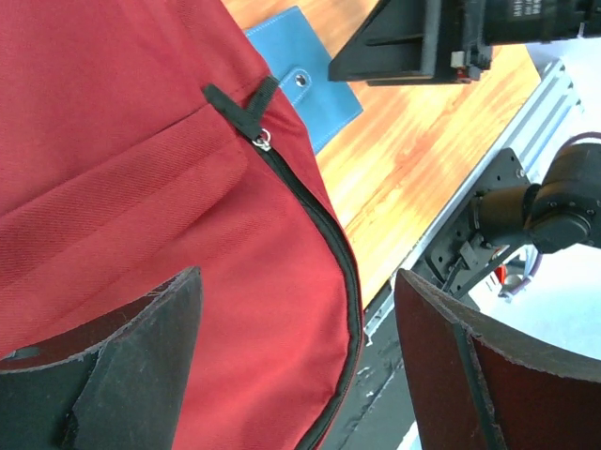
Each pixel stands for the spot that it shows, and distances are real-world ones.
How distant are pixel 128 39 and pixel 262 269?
0.483 feet

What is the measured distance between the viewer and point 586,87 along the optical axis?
23.25 inches

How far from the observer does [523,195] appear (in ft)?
1.297

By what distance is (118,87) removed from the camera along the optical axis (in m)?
0.200

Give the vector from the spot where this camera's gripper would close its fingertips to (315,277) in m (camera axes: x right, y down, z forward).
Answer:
(0.011, 0.016, 0.121)

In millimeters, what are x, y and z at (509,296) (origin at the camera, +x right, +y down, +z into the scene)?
(247, 85, 476)

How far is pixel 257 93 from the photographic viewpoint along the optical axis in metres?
0.270

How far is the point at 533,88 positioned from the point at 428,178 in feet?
0.833

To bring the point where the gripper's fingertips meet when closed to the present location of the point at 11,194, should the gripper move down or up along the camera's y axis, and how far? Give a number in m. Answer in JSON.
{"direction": "up", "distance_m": 0.031}

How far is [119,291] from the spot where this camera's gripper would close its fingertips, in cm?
10.2

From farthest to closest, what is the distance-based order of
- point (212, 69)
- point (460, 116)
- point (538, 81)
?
point (538, 81), point (460, 116), point (212, 69)

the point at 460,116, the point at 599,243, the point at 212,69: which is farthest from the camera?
the point at 460,116

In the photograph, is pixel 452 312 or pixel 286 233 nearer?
pixel 452 312

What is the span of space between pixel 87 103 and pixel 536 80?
0.569 meters

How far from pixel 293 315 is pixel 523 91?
462mm

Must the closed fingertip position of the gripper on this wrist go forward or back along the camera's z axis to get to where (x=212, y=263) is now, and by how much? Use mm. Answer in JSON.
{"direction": "forward", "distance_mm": 87}

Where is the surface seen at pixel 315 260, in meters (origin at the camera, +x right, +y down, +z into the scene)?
(0.010, 0.024, 0.271)

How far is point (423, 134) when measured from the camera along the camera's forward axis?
0.426 m

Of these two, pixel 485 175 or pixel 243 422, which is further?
pixel 485 175

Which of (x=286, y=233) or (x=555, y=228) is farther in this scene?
(x=555, y=228)

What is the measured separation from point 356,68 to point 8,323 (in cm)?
25.1

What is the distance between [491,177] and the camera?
46.6 cm

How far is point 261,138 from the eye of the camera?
27.7 cm

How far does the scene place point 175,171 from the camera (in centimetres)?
20.5

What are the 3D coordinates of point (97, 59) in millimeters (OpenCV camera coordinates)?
(-99, -81, 197)

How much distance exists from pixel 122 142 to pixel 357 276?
0.167 metres

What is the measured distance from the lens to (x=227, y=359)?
0.242 m
